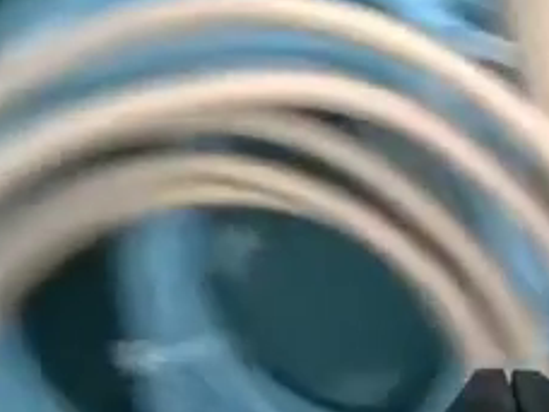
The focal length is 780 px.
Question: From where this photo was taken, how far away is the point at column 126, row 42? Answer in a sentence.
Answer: The depth of the point at column 126, row 42 is 13.6 cm.

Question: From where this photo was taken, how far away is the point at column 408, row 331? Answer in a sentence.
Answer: The depth of the point at column 408, row 331 is 16.2 cm.

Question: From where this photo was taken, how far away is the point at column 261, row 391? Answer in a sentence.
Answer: The depth of the point at column 261, row 391 is 16.7 cm.

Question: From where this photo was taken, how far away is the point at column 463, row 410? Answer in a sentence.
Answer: The depth of the point at column 463, row 410 is 8.7 cm.

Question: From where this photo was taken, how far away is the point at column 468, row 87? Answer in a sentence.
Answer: The depth of the point at column 468, row 87 is 13.0 cm.

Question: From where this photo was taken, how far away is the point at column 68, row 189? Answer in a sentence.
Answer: The depth of the point at column 68, row 189 is 14.1 cm.

